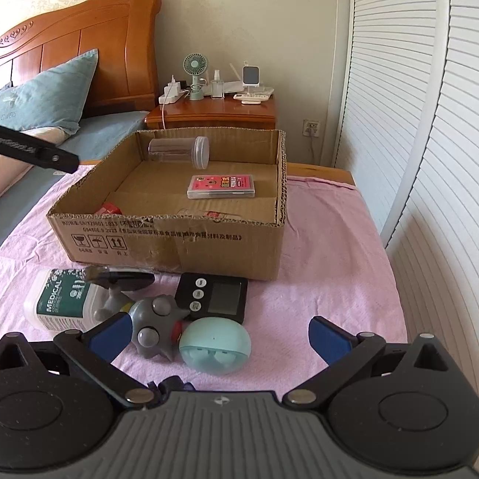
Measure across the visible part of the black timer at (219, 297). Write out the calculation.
Real span ≈ 6.9 cm
Edge pixels: (175, 294), (246, 300)
Span in the image = √((246 − 175)² + (300 − 294)²) = 71 px
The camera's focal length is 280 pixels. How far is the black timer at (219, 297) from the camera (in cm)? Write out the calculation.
Depth = focal length × real span / span in the image = 280 × 6.9 / 71 = 27.2 cm
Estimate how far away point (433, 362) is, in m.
0.065
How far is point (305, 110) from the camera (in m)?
1.159
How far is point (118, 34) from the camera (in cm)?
83.3
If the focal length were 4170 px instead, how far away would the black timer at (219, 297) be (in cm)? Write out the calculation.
Depth = focal length × real span / span in the image = 4170 × 6.9 / 71 = 405.3 cm
